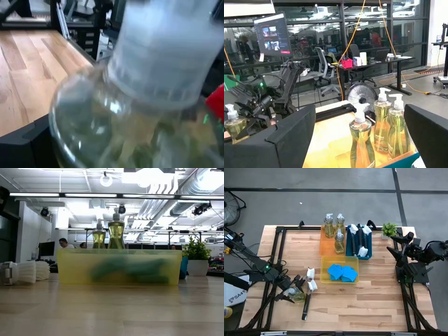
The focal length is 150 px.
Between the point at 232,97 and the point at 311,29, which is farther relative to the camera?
the point at 311,29

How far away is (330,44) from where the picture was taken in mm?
3986

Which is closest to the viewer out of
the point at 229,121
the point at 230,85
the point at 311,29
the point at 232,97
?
the point at 229,121

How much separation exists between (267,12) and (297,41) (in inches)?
33.93

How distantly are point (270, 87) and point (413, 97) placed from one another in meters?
3.160

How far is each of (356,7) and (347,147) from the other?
4194mm

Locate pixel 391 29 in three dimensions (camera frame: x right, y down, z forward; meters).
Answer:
(1.708, -1.660, 4.484)

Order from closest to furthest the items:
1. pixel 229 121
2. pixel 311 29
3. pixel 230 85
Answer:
pixel 229 121 → pixel 230 85 → pixel 311 29

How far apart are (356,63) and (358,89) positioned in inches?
20.73

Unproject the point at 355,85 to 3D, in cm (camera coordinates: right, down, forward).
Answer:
(32.7, 2.7, 243.7)

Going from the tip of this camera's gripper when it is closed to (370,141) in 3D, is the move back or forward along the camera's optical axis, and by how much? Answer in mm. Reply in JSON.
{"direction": "forward", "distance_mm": 318}

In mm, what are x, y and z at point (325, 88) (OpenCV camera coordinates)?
(-248, 110, 3765)

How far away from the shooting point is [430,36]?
487.6 cm

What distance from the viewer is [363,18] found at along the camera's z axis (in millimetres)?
4155

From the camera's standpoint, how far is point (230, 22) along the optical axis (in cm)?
336.6

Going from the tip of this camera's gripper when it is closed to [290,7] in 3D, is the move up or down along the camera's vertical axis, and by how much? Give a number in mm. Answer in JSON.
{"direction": "up", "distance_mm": 1781}

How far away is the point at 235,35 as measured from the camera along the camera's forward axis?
3.461 m

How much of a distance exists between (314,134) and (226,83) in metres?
3.235

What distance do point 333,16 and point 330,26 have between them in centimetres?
27.8

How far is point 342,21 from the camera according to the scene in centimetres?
379.8

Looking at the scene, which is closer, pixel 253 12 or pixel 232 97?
pixel 232 97

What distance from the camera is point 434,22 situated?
469.1 cm

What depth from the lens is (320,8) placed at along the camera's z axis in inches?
147.53

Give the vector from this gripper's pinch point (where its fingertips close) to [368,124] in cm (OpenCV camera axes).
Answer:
(7.2, 9.2, 30.0)

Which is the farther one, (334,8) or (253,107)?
(334,8)

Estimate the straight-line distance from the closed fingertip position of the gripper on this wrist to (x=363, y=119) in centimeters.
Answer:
31.0

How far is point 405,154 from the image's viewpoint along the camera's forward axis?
17.79 inches
